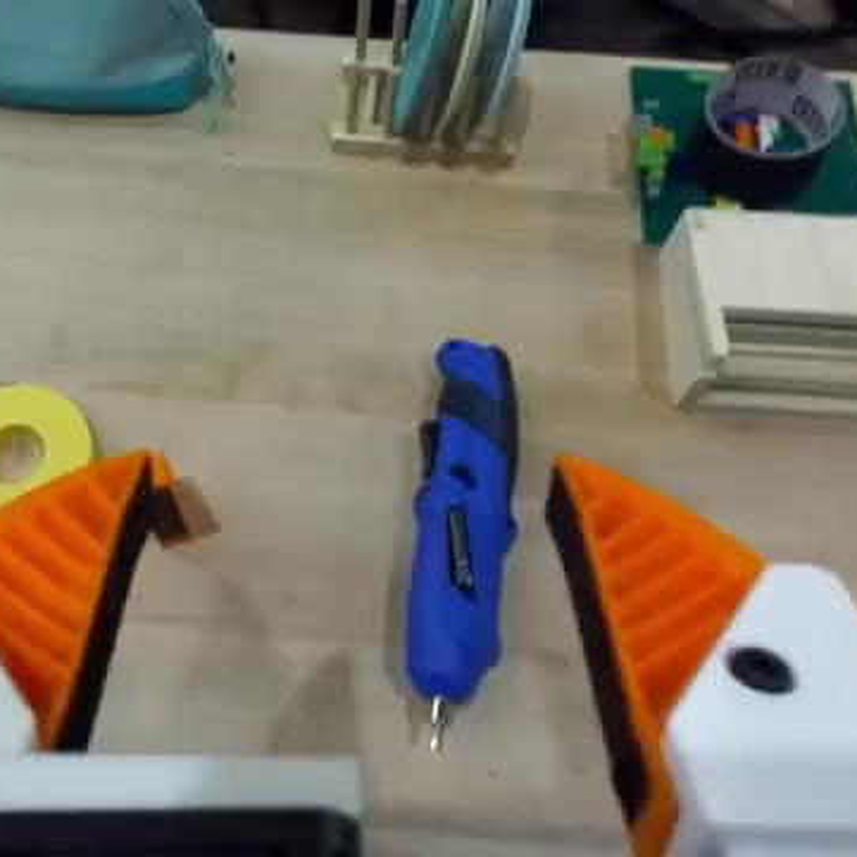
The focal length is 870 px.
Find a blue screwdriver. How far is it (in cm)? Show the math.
Pixel: (467, 527)
Endpoints: (452, 704), (477, 346)
Size in the image = √((477 - 452)² + (704 - 346)²) = 359 px
Physical size ≈ 19.8 cm
Distance = focal length · physical size / size in the image = 870 · 19.8 / 359 = 48.0 cm
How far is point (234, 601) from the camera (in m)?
0.474
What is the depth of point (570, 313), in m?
0.552
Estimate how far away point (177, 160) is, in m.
0.607
